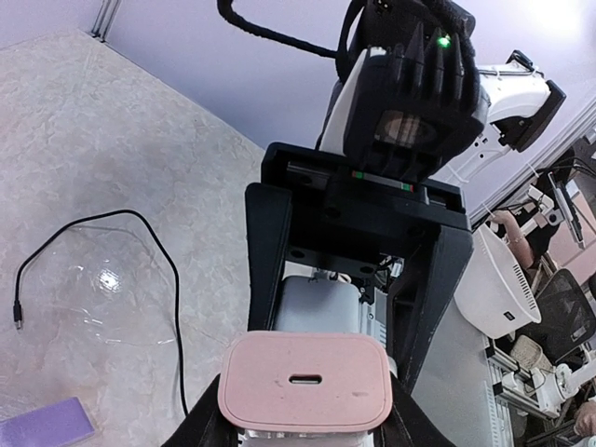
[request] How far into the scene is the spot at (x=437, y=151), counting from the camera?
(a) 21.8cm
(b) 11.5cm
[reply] b
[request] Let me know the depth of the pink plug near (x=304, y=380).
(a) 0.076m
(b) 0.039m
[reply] a
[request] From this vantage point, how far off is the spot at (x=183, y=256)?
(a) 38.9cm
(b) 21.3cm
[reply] a
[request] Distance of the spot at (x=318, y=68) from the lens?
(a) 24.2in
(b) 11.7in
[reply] a
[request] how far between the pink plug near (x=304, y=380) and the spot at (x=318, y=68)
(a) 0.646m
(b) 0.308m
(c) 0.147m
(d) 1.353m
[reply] a
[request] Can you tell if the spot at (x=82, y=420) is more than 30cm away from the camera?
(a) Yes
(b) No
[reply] b
